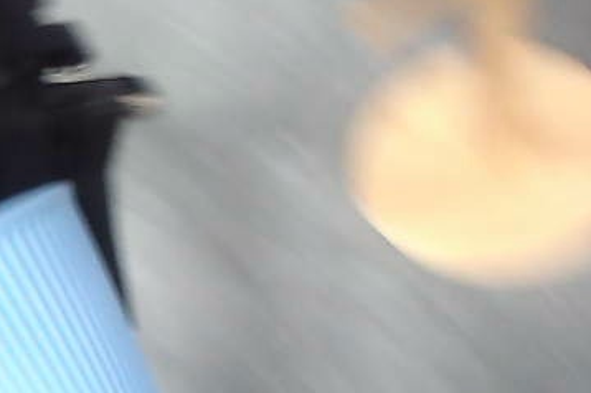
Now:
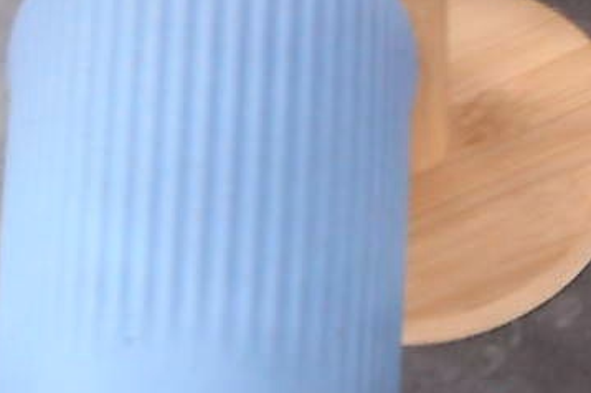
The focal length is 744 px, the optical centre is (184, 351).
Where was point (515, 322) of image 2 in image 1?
[553, 269]
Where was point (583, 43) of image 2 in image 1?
out of view
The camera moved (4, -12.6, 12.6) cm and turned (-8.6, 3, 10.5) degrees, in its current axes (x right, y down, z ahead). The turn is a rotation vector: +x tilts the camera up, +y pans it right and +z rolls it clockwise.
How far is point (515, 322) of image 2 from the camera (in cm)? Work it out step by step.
In image 1: (553, 269)
Lens distortion: small
With the camera's turn undone = (553, 269) rotated by (8.6, -3, -10.5) degrees = (486, 93)
Shift in y = 93 - 322 = -229 px
Pixels from centre = 93 - 351 = -258 px
Depth = (focal length * move down - pixels from centre * move ahead) / shift = (744 * (-12.6) - (-258) * 12.6) / (-229) = (-9374.4 - (-3250.8)) / (-229) = -6123.6 / (-229) = 26.7 cm
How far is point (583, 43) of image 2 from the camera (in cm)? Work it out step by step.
In image 1: out of view, so can't triangulate
Depth by eye ~ 27.6 cm
